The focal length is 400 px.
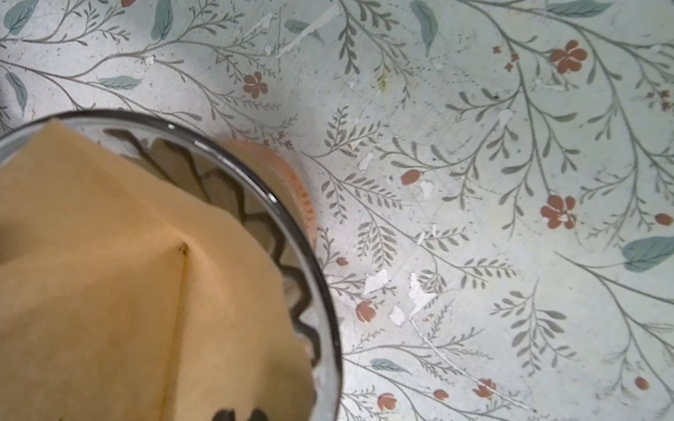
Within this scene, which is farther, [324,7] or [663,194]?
[663,194]

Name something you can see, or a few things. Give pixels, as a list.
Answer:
- glass dripper (329, 338)
- brown paper coffee filter (87, 326)

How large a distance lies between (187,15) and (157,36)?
22mm

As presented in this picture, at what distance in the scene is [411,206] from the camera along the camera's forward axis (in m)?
0.246

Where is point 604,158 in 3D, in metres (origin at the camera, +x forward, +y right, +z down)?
(0.249, 0.135, -0.026)

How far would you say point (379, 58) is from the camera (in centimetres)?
23.1

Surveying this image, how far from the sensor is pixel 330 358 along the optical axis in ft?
0.289

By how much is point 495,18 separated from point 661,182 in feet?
0.385

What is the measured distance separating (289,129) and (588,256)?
17.7cm

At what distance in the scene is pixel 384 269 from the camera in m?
0.251

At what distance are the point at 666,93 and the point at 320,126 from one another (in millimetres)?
172

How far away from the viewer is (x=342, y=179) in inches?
9.48

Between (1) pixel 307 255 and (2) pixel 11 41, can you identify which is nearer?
(1) pixel 307 255

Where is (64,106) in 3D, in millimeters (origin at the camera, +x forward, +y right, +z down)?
(220, -172, -63)

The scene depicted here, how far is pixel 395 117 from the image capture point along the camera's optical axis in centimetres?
23.7

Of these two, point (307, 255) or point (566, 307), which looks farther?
point (566, 307)

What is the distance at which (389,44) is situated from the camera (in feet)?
0.757

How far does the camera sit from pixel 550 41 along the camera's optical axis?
23.7 cm
